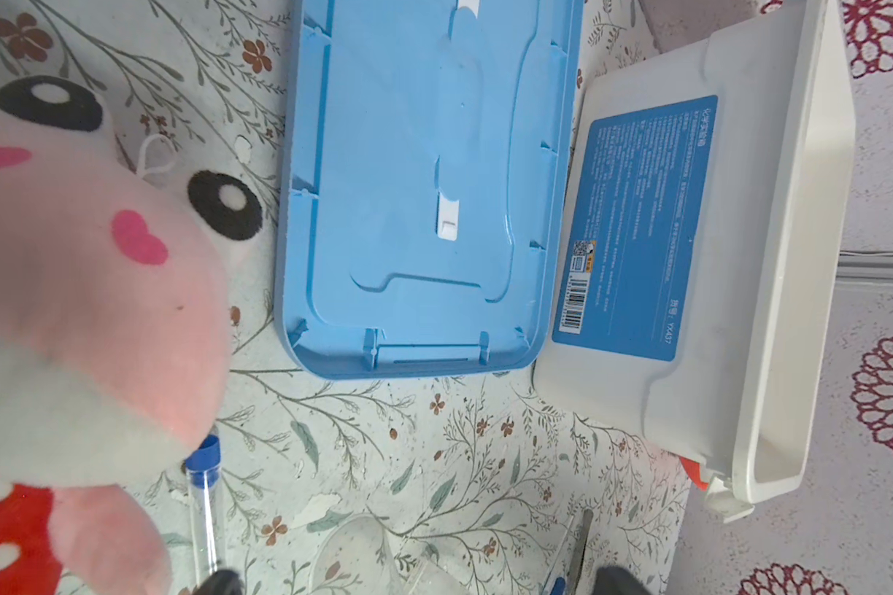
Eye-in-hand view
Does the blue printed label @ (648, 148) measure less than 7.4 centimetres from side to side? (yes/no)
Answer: no
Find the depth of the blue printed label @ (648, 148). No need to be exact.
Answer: 38 centimetres
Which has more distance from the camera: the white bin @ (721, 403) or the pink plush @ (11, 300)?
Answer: the white bin
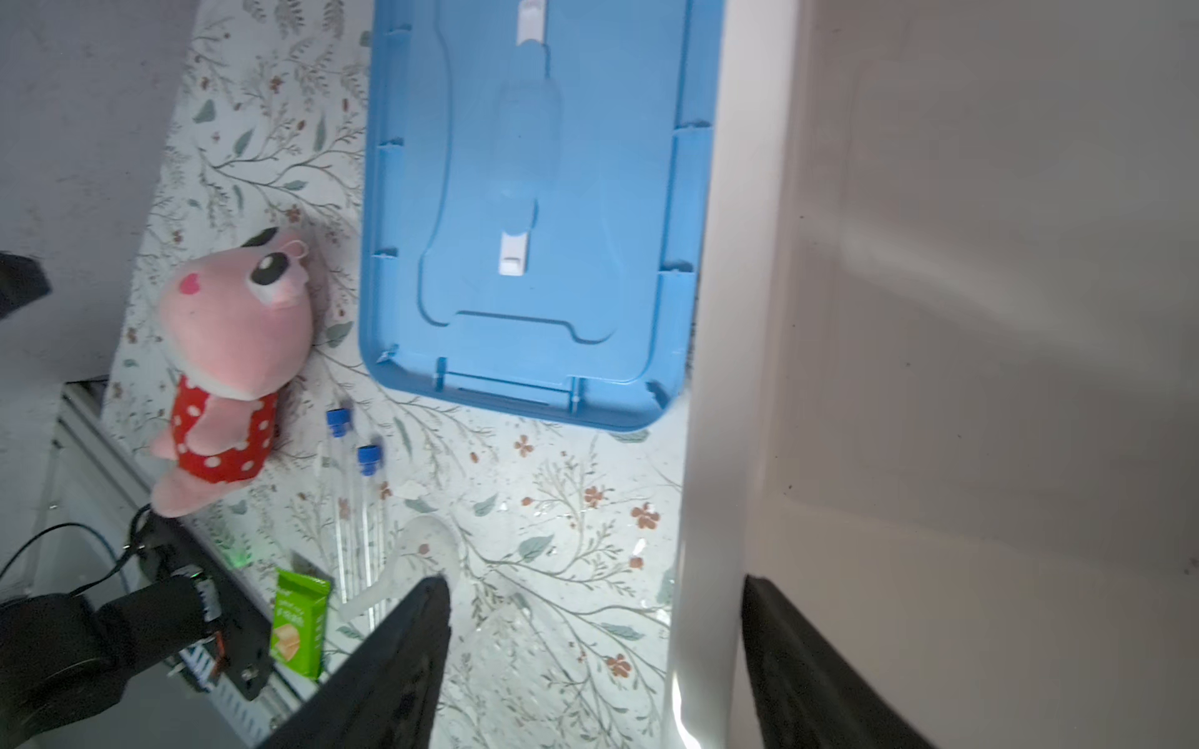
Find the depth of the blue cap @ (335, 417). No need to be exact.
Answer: 33 centimetres
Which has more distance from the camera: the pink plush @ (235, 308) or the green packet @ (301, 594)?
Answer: the green packet
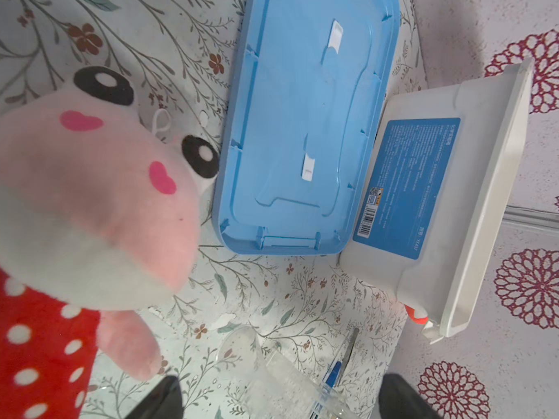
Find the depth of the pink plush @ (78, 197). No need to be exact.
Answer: 11 centimetres
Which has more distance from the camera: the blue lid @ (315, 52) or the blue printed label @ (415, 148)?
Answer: the blue printed label
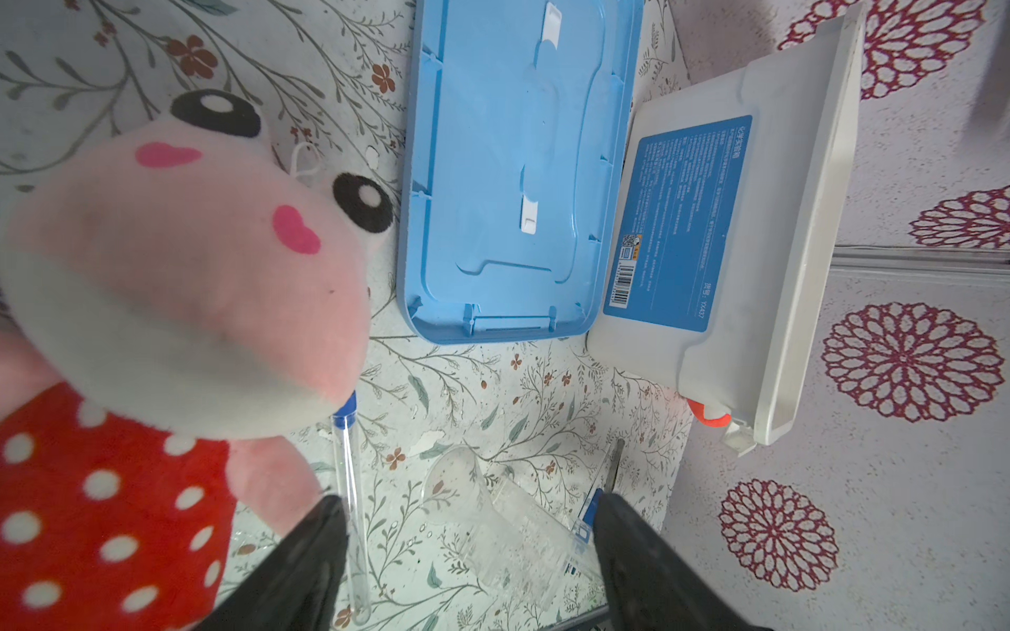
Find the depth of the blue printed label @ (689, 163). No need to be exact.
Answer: 34 centimetres
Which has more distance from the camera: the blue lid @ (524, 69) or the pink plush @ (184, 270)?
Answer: the blue lid
